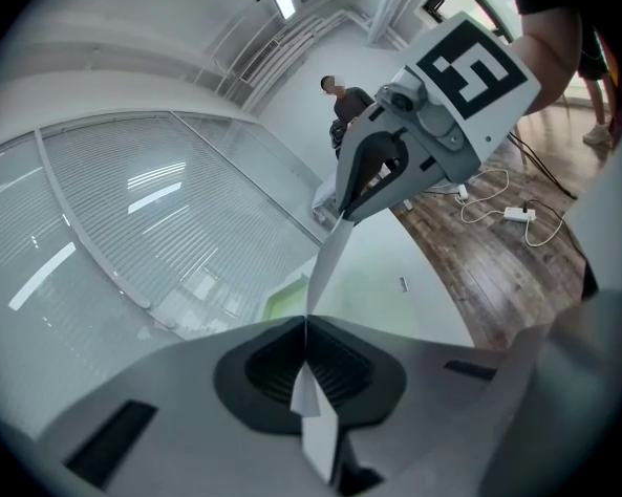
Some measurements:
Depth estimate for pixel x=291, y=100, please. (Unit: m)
2.137 m
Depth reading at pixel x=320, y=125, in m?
2.310 m
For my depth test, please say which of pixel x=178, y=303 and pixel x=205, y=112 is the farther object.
pixel x=205, y=112
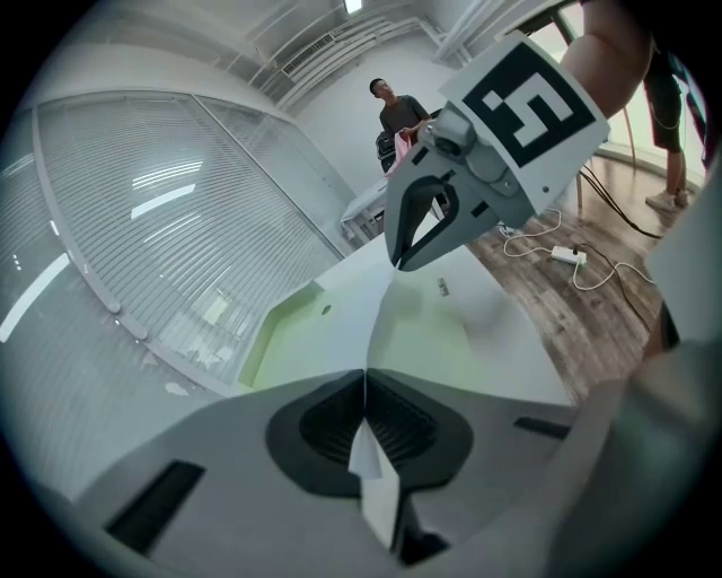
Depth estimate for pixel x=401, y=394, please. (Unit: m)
0.072 m
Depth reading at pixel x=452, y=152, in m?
0.097 m
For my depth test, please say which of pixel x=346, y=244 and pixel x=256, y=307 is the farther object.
pixel x=346, y=244
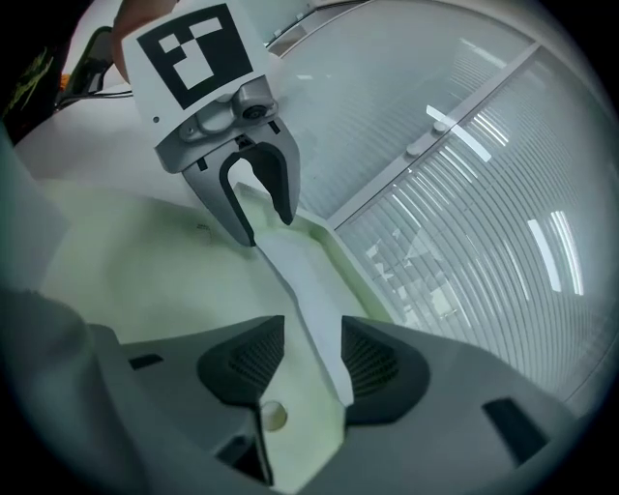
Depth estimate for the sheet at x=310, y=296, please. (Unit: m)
0.217 m
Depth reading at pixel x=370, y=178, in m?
0.338 m
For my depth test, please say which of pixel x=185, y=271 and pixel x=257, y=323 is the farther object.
pixel x=185, y=271
